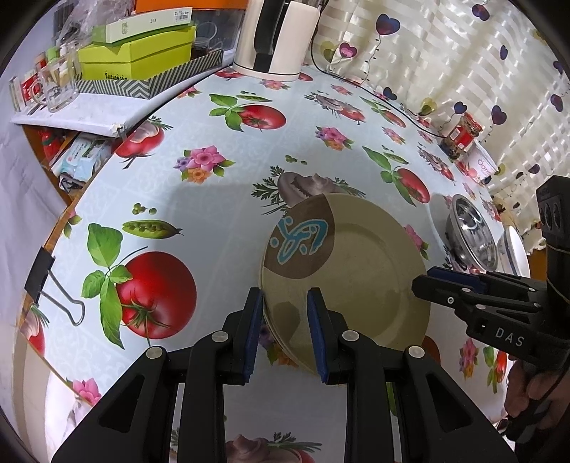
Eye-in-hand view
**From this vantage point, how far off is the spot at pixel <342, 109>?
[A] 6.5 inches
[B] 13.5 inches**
B

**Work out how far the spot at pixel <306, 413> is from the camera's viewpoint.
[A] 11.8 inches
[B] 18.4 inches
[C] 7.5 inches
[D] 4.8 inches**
D

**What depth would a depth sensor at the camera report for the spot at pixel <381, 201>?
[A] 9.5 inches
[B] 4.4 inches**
A

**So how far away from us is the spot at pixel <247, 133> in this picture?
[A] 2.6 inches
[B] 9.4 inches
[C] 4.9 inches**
B

